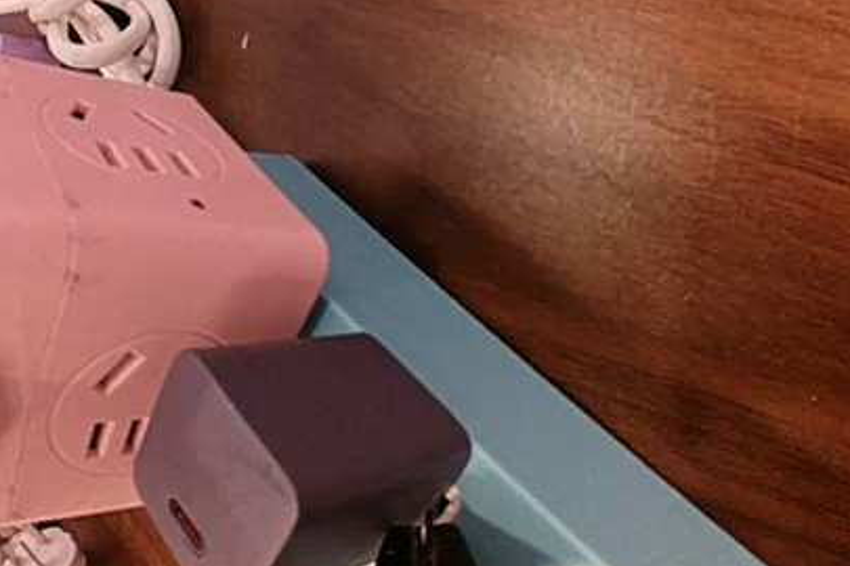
**Question:** Which way should the gripper move sideways to get away from the teal power strip, left or right?
**Answer:** left

**Question:** The teal power strip stays where it is. Does the grey plug need to be moved left or right to reach it?
**Answer:** right

